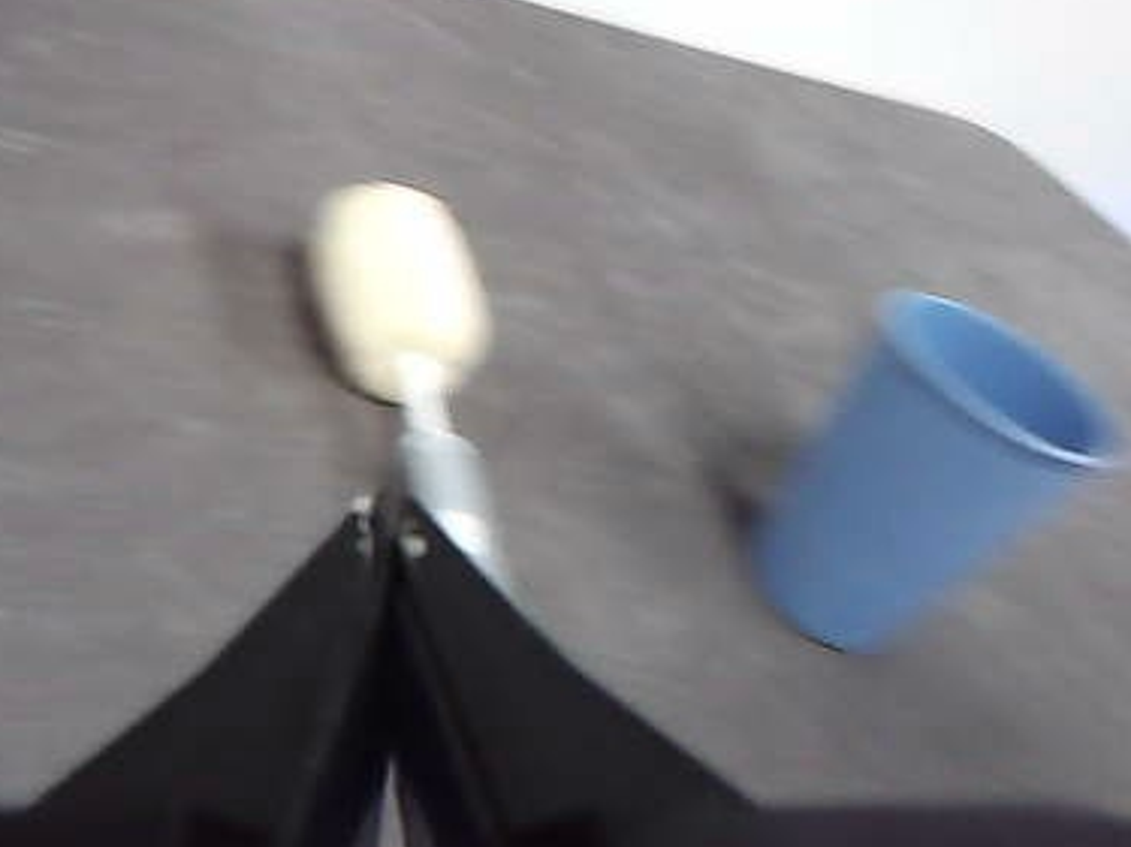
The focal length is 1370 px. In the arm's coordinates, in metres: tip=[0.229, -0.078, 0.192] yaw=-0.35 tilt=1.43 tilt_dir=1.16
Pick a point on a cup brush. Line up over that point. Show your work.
Cup brush: at (411, 336)
Where the gripper would land: below the image
Offset right in the image ≈ 0.069 m
Offset up in the image ≈ 0.289 m
Image right, in the arm's axes = (cos(yaw), sin(yaw)) = (cos(-0.35), sin(-0.35)) = (0.939, -0.343)
Image up, in the arm's axes = (-sin(yaw), cos(yaw)) = (0.343, 0.939)
Move = offset right × image right + offset up × image up = 0.069 × (0.939, -0.343) + 0.289 × (0.343, 0.939) = (0.164, 0.248) m
Goal = tip + move = (0.229, -0.078) + (0.164, 0.248) = (0.393, 0.170) m
Length of the move = √(0.164² + 0.248²) = 0.297 m
Lined up already (within 0.02 m)? 0.297 ≥ 0.02, so no
